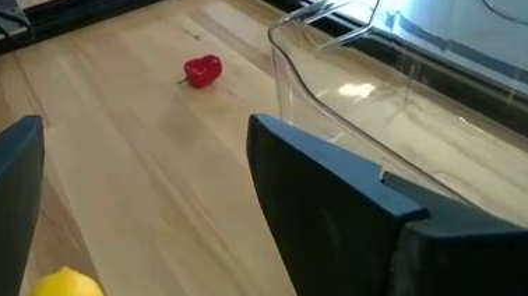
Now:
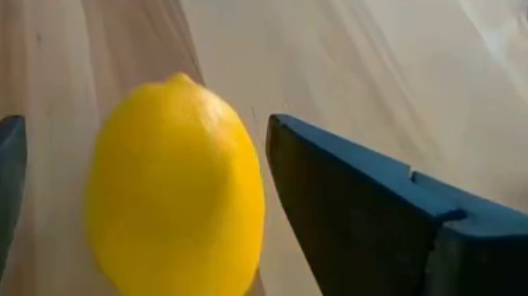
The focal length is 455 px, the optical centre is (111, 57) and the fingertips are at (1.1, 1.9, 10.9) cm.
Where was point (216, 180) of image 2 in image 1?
out of view
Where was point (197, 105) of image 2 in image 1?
[68, 287]
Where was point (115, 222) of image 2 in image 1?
out of view
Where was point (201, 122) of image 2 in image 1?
out of view
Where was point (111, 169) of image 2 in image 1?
out of view
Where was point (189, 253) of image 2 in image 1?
out of view
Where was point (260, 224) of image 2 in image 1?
out of view
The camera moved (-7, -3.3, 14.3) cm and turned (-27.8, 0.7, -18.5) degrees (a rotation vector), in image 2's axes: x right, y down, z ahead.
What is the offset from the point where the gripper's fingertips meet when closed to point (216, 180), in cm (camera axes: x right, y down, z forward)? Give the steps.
Match in image 1: out of view, so can't triangulate
Estimated depth ≈ 11.6 cm
Right of the camera = (x − centre x) × depth ÷ focal length = (216 − 111) × 11.6 ÷ 455 = 2.7 cm
Down from the camera = (y − centre y) × depth ÷ focal length = (180 − 57) × 11.6 ÷ 455 = 3.1 cm
From the fingertips = (right, down, depth) − fingertips = (2.7, 3.1, 11.6) − (1.1, 1.9, 10.9) = (1.6, 1.2, 0.7) cm
Between the fingers? maybe
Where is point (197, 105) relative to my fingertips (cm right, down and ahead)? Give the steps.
Match in image 1: (68, 287)
Lens distortion: small
Without the rotation = (68, 287) rotated by (27.8, -0.7, 18.5) degrees = (37, 30)
Shift in x = 37 − 197 = -160 px
Pixels from centre = 37 − 111 = -74 px
Depth = (focal length × move right − pixels from centre × move ahead) ÷ shift = (455 × (-7) − (-74) × 14.3) ÷ (-160) = (-3185 − (-1058.2)) ÷ (-160) = -2126.8 ÷ (-160) = 13.3 cm
Right of the camera = (x − centre x) × depth ÷ focal length = (197 − 111) × 13.3 ÷ 455 = 2.5 cm
Down from the camera = (y − centre y) × depth ÷ focal length = (105 − 57) × 13.3 ÷ 455 = 1.4 cm
From the fingertips = (right, down, depth) − fingertips = (2.5, 1.4, 13.3) − (1.1, 1.9, 10.9) = (1.4, -0.5, 2.4) cm
Between the fingers? no
